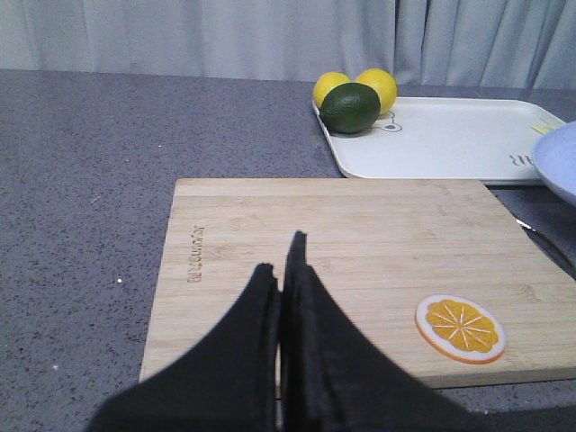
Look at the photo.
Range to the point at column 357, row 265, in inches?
13.9 in.
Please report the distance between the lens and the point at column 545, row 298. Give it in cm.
33.6 cm.
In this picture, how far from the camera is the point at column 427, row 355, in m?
0.284 m.
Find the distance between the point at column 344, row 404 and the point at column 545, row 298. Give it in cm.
33.6 cm.
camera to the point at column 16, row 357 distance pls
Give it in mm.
281 mm.
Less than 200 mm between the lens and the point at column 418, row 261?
No.
